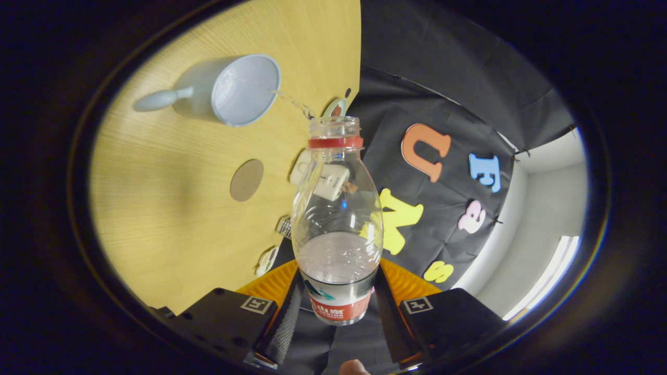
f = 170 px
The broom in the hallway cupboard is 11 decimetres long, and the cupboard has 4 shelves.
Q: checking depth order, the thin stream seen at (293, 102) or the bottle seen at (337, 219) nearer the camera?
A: The bottle
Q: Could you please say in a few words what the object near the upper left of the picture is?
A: A light blue cup with a handle
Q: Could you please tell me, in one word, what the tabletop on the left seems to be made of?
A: Wood
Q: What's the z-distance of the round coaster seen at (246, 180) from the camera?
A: Approx. 0.334m
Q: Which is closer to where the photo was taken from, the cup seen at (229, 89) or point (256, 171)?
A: The cup seen at (229, 89)
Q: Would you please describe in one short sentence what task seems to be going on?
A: Clear liquid is being poured from a bottle into a cup.
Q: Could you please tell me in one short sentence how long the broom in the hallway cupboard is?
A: The broom is 11 decimetres long.
